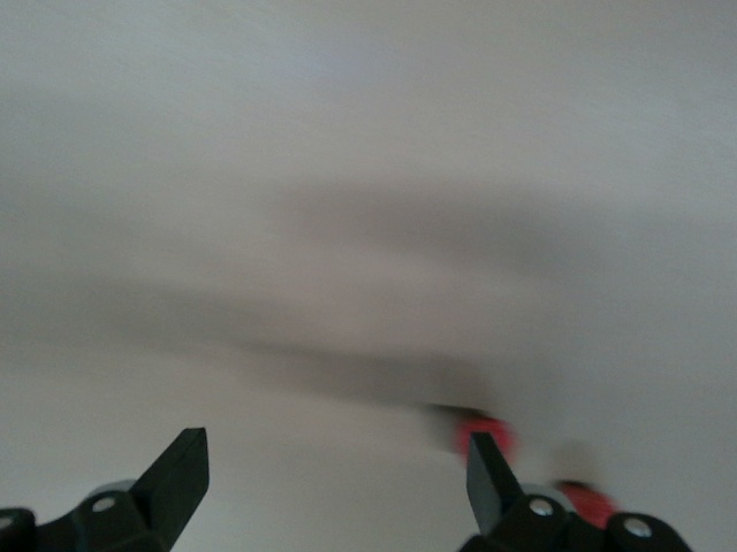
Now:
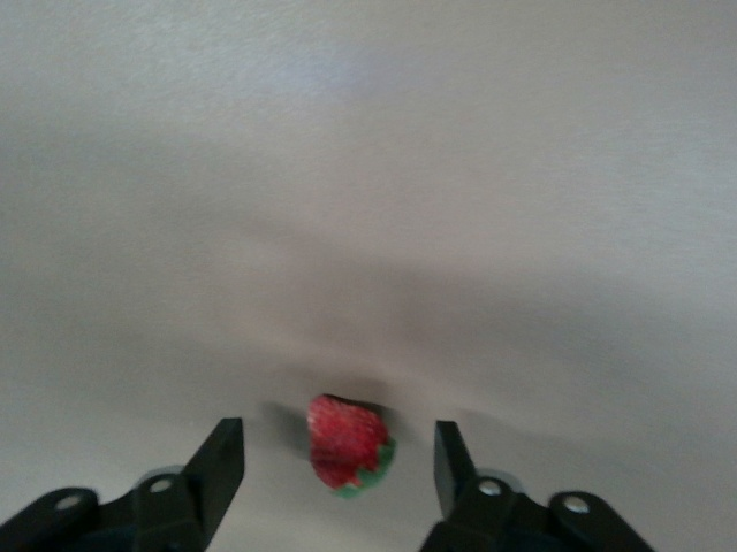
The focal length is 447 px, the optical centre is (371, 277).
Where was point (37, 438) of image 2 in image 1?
[380, 526]
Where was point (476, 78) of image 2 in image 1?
[663, 299]
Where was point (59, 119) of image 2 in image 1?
[403, 352]
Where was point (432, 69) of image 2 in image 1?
[637, 298]
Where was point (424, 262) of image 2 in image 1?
[628, 400]
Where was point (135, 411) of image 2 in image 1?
[444, 503]
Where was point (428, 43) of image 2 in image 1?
[636, 284]
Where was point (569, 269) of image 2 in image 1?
[717, 392]
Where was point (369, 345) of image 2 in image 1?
[593, 448]
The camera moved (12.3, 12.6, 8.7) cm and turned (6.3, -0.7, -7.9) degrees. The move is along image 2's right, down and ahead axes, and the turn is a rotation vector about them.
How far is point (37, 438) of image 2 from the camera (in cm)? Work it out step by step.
Match in image 1: (380, 526)
Lens distortion: small
Corrected for the turn = (380, 526) rotated by (-6.3, 0.7, 7.9) degrees = (346, 594)
Shift in x = 346 − 37 = 309 px
Pixels from centre = 346 − 371 = -25 px
Depth = (focal length × move right − pixels from centre × move ahead) ÷ shift = (447 × 12.3 − (-25) × 8.7) ÷ 309 = (5498.1 − (-217.5)) ÷ 309 = 5715.6 ÷ 309 = 18.5 cm
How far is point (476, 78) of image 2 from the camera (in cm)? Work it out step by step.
Match in image 1: (663, 299)
Lens distortion: small
Corrected for the turn = (663, 299) rotated by (-6.3, 0.7, 7.9) degrees = (666, 391)
Shift in y = 391 − 78 = 313 px
Pixels from centre = 391 − 277 = 114 px
Depth = (focal length × move down − pixels from centre × move ahead) ÷ shift = (447 × 12.6 − 114 × 8.7) ÷ 313 = (5632.2 − 991.8) ÷ 313 = 4640.4 ÷ 313 = 14.8 cm
